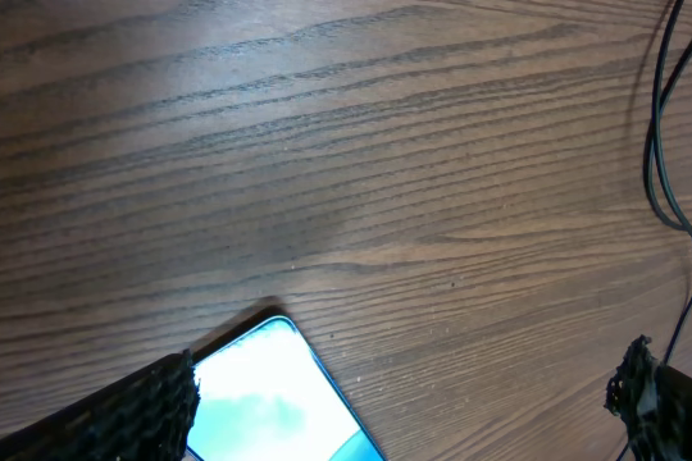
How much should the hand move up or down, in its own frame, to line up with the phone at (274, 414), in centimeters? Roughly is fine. 11 centimeters down.
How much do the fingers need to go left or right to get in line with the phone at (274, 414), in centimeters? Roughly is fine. 6 centimeters to the left.
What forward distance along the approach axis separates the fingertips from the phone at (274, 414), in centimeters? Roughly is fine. 8 centimeters.
